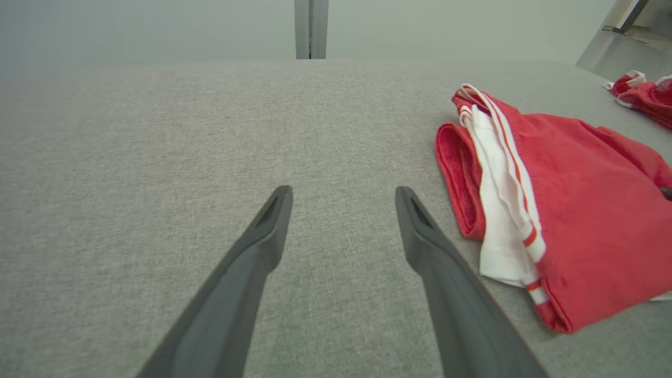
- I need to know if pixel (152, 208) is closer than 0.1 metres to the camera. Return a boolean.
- False
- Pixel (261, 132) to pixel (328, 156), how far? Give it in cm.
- 6.1 centimetres.
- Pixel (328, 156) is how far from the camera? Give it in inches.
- 7.7 inches.
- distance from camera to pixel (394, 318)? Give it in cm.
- 12.4 centimetres.
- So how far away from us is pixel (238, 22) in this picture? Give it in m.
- 0.539 metres.
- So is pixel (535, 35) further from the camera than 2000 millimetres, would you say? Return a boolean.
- False
